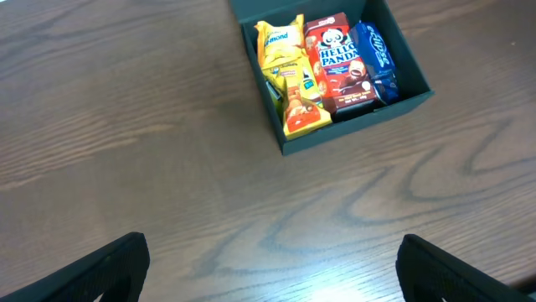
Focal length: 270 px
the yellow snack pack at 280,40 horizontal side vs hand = right
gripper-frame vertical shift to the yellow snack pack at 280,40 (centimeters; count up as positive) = 4.4
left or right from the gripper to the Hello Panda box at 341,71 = right
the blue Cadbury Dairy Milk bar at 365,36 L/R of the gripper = right
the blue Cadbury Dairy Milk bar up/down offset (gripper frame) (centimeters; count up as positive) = 5.0
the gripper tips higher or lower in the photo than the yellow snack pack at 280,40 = lower
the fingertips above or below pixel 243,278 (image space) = above
